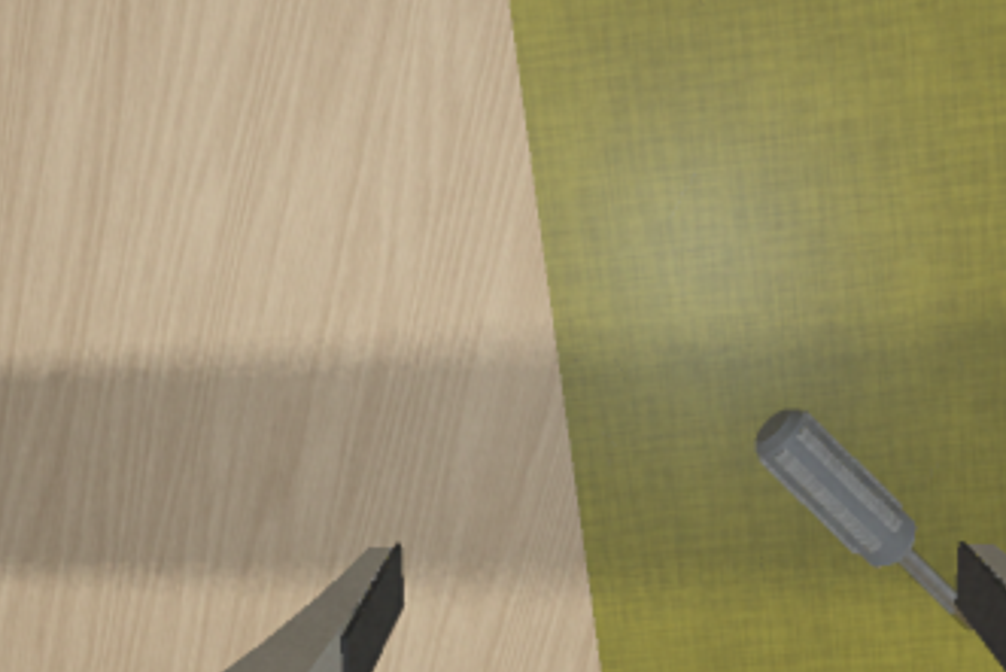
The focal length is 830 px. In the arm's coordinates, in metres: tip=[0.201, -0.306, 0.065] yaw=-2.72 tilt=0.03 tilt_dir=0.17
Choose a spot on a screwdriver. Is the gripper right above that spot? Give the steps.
Screwdriver: pixel (846, 500)
Going straight down, the gripper lands at: (660, 379)
Gap right in the picture: about 0.060 m
Gap up in the picture: about -0.035 m
Picture right, in the arm's axes = (cos(yaw), sin(yaw)) = (cos(-2.72), sin(-2.72)) = (-0.912, -0.409)
Picture up, in the arm's axes = (-sin(yaw), cos(yaw)) = (0.409, -0.912)
Move = gap right * picture right + gap up * picture up = 0.060 * (-0.912, -0.409) + (-0.035) * (0.409, -0.912) = (-0.069, 0.007) m
Target = tip + move = (0.201, -0.306) + (-0.069, 0.007) = (0.132, -0.299) m
Length of the move = sqrt((-0.069)^2 + 0.007^2) = 0.069 m
Lined up (within 0.02 m)? 0.069 >= 0.02, so no
